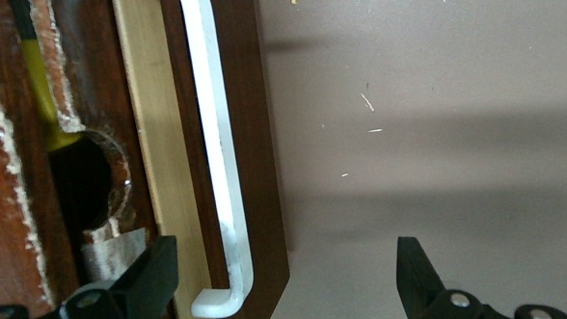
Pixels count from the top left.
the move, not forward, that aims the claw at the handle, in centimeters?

left: 3.7 centimetres / down: 3.5 centimetres

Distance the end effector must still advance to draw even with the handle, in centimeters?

roughly 1.2 centimetres

